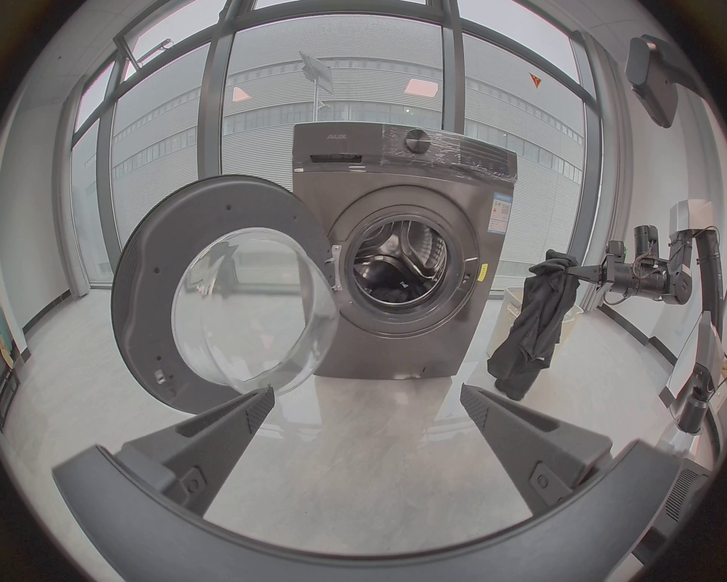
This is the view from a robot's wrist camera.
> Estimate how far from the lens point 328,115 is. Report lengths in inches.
36.1 in.
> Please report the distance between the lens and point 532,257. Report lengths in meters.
It's roughly 1.350 m from the lens.
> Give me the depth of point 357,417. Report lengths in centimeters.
59.3 cm or so.
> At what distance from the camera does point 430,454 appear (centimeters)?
About 47.2 cm from the camera.
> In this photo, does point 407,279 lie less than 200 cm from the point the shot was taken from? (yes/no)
Yes
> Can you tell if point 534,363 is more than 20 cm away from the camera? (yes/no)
Yes
